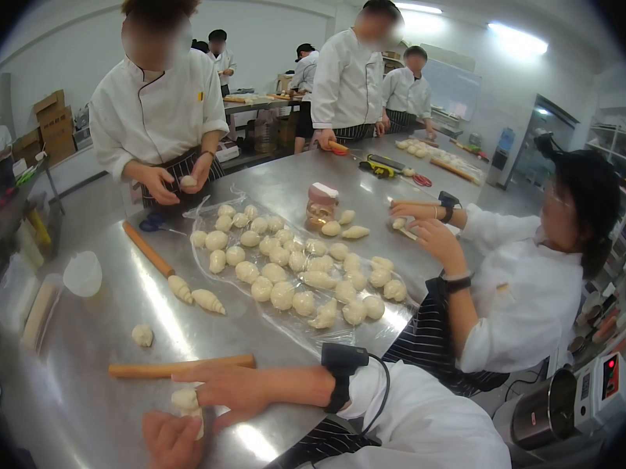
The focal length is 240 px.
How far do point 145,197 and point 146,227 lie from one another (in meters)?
0.19

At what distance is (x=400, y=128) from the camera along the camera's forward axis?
6.167ft

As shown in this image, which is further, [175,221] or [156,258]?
[175,221]

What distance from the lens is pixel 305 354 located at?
1.317 feet

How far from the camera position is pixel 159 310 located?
40.6 centimetres

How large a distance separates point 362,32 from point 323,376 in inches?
56.82

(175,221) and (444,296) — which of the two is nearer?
(444,296)

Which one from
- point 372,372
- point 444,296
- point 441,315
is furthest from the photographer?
point 441,315

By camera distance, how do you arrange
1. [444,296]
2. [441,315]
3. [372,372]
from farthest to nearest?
[441,315], [444,296], [372,372]

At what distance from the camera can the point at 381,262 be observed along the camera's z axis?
0.57 meters

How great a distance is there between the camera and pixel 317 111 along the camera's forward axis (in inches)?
42.72

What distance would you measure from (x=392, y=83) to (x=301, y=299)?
6.177 ft

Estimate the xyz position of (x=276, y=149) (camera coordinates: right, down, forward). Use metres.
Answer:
(-0.403, -0.932, 2.499)

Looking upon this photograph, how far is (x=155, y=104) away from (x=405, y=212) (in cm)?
83.7

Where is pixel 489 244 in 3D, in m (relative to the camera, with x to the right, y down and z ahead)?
(0.567, 0.029, 0.614)

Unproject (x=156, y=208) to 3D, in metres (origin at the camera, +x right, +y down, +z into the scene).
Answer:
(-0.522, -0.089, 0.674)

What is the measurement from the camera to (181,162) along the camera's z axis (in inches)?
26.36

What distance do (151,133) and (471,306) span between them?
37.61 inches

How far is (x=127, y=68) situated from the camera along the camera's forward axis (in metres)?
0.39

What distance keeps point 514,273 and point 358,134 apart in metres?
1.12

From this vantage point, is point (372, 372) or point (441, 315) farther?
point (441, 315)

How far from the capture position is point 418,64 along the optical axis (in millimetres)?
1391

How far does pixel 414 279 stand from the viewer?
1.860 ft
